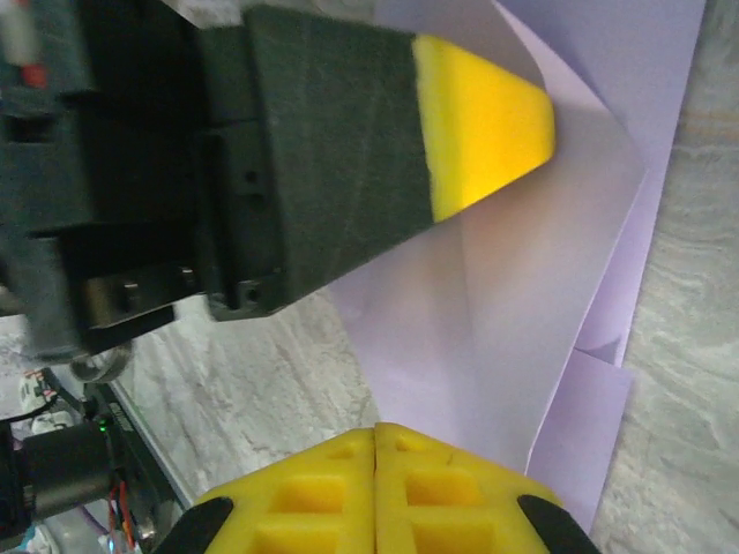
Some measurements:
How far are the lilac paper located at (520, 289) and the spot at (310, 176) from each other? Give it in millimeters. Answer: It's about 65 mm.
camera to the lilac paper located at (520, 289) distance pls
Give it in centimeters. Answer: Approximately 12.0 cm.
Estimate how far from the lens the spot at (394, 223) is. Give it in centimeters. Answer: Close to 8.8 cm.
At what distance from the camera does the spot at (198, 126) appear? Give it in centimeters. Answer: Estimated at 9.7 cm.
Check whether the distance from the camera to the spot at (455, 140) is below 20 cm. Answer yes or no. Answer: yes
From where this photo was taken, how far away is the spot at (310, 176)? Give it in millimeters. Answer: It's roughly 89 mm from the lens.
